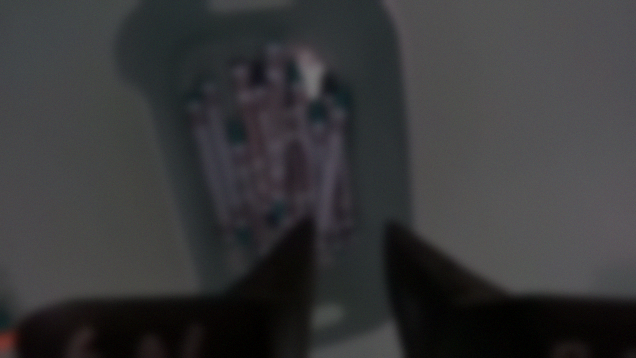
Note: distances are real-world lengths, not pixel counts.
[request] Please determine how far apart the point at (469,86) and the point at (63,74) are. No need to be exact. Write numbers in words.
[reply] two hundred twenty-one millimetres
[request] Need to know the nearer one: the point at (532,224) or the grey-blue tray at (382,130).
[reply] the grey-blue tray at (382,130)
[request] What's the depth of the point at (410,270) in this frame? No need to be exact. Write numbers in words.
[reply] seventy-nine millimetres
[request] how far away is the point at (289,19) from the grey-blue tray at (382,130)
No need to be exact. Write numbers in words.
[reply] sixty-seven millimetres
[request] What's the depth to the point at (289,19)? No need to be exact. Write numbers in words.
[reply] one hundred forty-eight millimetres
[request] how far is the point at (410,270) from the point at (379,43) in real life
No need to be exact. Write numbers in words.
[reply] ninety-six millimetres
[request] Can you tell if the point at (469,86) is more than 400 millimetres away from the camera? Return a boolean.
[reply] false
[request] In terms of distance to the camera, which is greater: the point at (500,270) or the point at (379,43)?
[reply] the point at (500,270)
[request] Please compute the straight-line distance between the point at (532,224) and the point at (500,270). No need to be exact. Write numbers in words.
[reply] forty-two millimetres
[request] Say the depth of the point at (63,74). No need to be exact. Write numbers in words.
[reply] one hundred forty-nine millimetres
